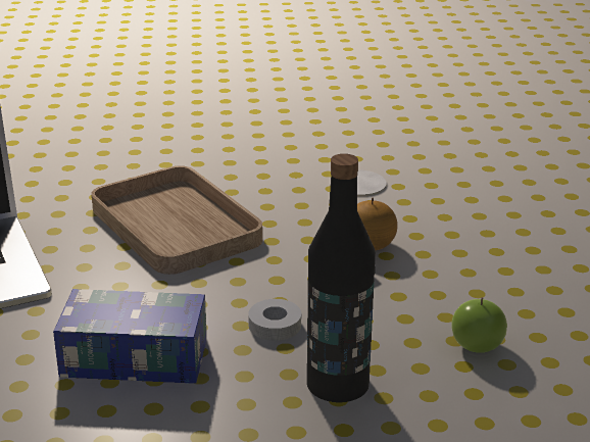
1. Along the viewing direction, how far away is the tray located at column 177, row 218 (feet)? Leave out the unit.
5.5
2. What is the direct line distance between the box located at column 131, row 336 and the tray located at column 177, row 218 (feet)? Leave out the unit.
1.3
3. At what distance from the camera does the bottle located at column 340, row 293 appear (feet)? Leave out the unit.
4.0
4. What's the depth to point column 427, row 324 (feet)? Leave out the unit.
4.7
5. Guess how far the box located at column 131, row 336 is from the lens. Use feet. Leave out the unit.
4.2
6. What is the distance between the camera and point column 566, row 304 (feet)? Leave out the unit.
4.9
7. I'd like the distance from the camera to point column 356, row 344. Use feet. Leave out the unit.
4.1
